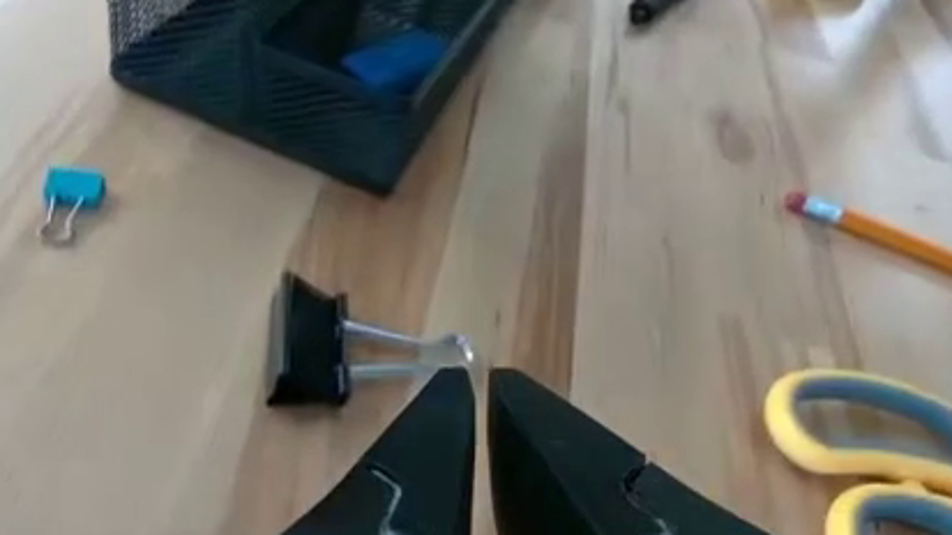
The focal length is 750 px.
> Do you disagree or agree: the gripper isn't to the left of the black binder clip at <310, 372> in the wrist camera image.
agree
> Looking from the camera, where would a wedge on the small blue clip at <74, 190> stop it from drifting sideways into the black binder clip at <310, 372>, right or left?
right
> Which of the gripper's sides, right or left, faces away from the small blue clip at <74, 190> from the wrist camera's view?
right
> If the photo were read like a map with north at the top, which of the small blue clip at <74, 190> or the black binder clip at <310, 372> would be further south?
the black binder clip
